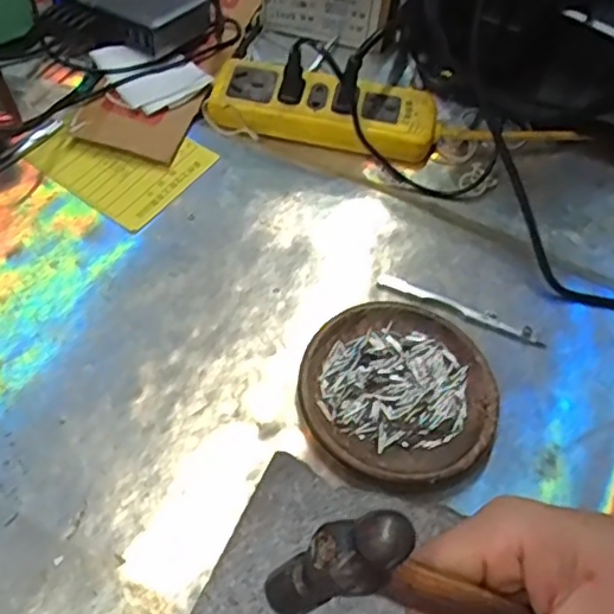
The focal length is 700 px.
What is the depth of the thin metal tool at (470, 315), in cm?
45.6
